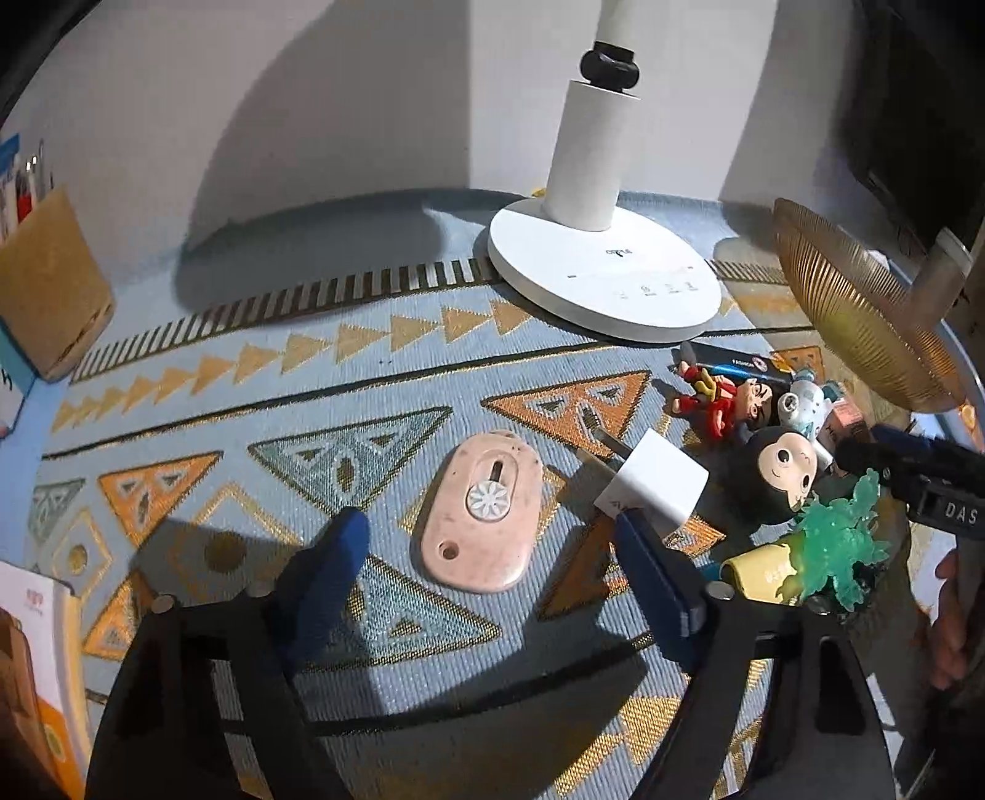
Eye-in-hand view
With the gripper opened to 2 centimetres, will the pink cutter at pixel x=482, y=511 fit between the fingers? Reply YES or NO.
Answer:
NO.
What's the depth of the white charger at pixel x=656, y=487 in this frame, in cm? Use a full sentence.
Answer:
The white charger at pixel x=656, y=487 lies at roughly 10.8 centimetres from the camera.
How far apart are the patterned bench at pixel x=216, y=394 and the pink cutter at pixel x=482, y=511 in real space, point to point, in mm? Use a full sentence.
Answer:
The actual distance between the patterned bench at pixel x=216, y=394 and the pink cutter at pixel x=482, y=511 is close to 136 millimetres.
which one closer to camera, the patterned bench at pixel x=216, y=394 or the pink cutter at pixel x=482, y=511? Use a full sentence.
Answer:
Of the patterned bench at pixel x=216, y=394 and the pink cutter at pixel x=482, y=511, the shallower in depth is the pink cutter.
